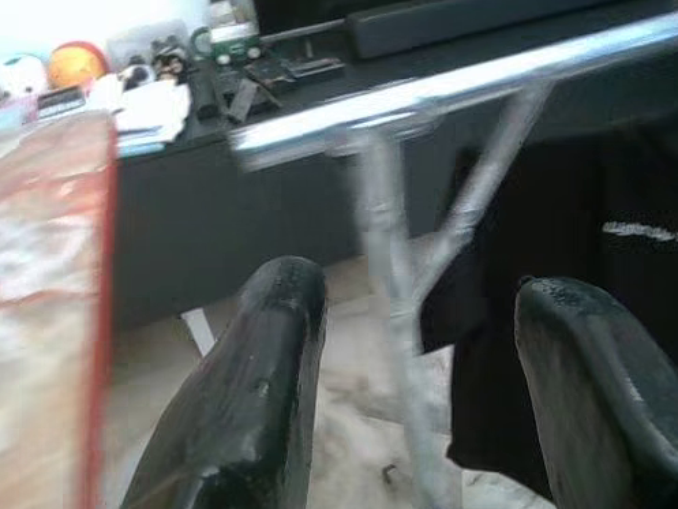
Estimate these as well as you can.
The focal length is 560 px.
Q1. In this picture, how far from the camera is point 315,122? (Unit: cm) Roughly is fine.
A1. 25 centimetres

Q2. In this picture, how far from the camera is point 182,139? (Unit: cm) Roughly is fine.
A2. 92 centimetres

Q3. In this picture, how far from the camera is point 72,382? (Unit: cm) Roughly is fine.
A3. 27 centimetres

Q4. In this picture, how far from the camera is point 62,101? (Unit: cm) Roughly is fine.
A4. 95 centimetres

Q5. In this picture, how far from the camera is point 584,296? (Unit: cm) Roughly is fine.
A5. 8 centimetres

